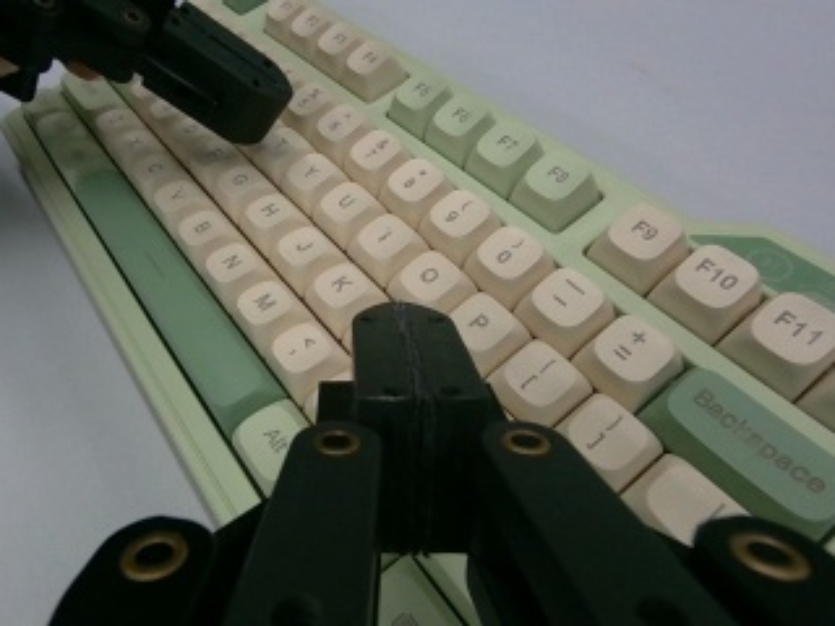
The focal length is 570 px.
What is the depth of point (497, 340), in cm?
13.4
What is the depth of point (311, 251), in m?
0.160
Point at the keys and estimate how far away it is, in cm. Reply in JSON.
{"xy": [345, 290], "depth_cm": 15.0}
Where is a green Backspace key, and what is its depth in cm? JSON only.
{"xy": [755, 449], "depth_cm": 10.9}
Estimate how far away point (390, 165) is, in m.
0.171
